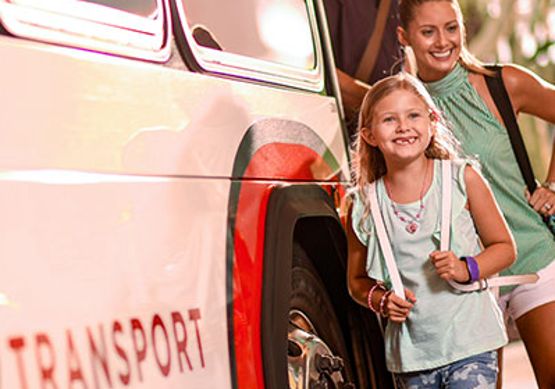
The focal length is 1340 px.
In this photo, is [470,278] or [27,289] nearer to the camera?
[27,289]

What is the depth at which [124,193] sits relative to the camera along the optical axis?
3134 mm

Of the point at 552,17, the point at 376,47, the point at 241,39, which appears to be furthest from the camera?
the point at 552,17

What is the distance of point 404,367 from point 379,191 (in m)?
0.60

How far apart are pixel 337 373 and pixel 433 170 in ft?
2.47

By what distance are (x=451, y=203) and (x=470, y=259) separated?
0.69 feet

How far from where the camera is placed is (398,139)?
4429mm

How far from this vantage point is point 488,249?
445 cm

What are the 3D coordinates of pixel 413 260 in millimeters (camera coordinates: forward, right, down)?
(4464, 451, 219)

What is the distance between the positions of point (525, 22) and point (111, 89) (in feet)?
93.0

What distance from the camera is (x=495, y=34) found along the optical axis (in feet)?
65.8

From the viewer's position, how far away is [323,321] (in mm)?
4632

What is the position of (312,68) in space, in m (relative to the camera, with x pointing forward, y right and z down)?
(4.83, 0.12, -0.45)

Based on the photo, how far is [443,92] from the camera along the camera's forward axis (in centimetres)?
525

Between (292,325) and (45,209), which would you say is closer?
(45,209)

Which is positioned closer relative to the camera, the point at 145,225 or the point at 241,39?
the point at 145,225

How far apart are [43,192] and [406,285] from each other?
1956 mm

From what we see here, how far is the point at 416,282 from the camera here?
4460mm

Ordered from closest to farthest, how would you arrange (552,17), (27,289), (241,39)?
(27,289) → (241,39) → (552,17)

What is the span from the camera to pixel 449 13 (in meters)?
5.16

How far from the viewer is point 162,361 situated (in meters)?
3.18

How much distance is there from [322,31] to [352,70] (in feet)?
1.68

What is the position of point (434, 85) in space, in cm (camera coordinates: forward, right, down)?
(525, 61, -42)
